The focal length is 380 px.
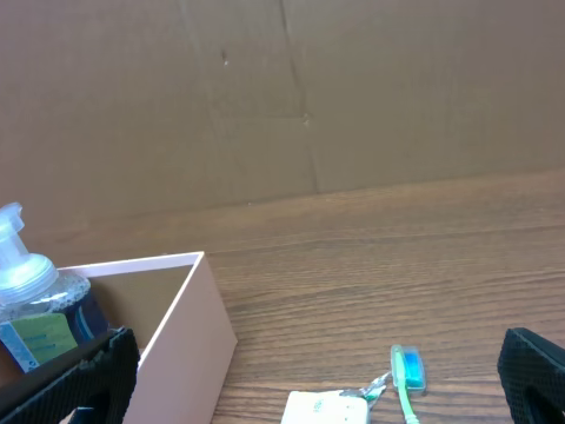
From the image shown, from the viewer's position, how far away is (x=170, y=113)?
628 mm

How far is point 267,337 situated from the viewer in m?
0.367

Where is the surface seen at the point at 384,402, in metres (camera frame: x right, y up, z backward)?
(0.076, -0.141, -0.276)

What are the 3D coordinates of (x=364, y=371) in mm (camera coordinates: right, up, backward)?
(67, -129, -304)

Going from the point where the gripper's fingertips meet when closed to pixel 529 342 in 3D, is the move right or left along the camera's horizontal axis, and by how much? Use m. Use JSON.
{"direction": "right", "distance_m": 0.046}

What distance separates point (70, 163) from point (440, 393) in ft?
2.286

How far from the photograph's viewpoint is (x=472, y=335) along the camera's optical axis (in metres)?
0.309

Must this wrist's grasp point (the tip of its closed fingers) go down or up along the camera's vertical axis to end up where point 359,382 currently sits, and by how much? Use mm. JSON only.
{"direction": "down", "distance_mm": 99}

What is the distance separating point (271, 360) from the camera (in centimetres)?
33.8

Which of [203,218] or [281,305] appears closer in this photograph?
[281,305]

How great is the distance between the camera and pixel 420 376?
277 mm

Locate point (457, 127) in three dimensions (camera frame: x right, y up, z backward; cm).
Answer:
(26.1, 12.6, -54.8)

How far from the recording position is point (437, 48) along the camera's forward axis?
1.661 ft

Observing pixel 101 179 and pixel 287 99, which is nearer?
pixel 287 99

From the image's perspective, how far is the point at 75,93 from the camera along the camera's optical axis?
25.34 inches

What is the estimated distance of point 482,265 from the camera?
1.263 ft

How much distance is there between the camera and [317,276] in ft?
1.437

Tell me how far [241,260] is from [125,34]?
382 mm

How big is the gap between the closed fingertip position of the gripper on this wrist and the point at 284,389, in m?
0.239

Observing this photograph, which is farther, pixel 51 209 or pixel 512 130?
pixel 51 209

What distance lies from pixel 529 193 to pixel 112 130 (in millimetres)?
652

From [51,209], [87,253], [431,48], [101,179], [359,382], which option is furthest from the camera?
[51,209]

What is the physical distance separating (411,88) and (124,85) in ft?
1.454

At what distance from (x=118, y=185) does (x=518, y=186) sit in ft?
2.166

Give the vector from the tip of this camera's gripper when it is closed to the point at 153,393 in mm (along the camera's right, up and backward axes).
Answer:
(-82, -72, -135)

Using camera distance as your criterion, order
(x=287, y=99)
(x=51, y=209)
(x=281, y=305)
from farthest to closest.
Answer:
(x=51, y=209) → (x=287, y=99) → (x=281, y=305)

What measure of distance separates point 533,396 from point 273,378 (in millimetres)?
270
